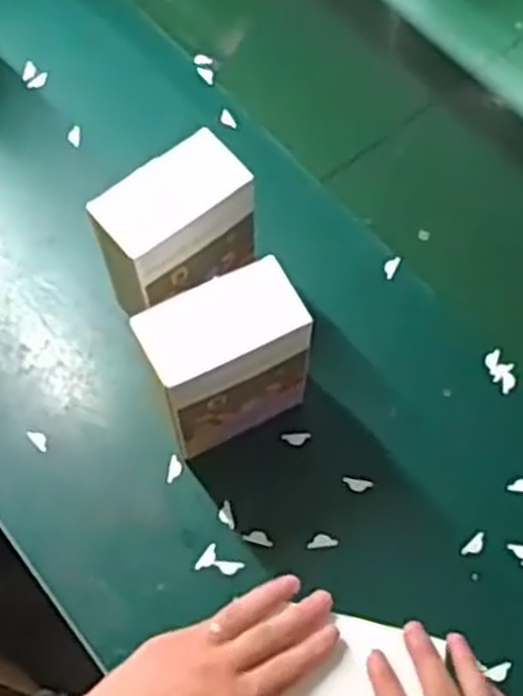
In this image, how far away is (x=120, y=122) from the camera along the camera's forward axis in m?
0.934

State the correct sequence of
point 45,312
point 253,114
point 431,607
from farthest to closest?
point 253,114 > point 45,312 > point 431,607

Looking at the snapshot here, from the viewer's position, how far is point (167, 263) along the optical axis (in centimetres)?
72.1

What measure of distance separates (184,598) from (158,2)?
660mm

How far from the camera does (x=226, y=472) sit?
784 millimetres

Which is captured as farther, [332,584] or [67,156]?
[67,156]

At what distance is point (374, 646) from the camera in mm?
561

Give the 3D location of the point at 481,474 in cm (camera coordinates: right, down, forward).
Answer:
(19.0, 10.9, 78.4)

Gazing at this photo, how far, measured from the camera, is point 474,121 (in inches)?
37.56

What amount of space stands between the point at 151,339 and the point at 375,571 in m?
0.275

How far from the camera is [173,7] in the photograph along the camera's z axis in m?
1.009

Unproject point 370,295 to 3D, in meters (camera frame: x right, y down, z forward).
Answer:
(0.103, -0.050, 0.858)

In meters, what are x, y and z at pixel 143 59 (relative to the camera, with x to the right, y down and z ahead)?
(-0.128, -0.313, 0.971)

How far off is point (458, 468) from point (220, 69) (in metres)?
0.494

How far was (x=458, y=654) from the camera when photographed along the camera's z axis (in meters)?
0.570

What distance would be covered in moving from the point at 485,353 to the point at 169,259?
307mm

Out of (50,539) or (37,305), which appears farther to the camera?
(37,305)

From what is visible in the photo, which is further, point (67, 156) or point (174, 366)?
point (67, 156)

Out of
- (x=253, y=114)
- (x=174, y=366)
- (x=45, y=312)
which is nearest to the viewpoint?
(x=174, y=366)

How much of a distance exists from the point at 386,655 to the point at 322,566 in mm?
197

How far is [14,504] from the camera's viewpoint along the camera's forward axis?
0.767 metres

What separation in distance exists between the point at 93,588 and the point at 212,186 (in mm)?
343

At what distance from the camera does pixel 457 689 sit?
1.778 ft
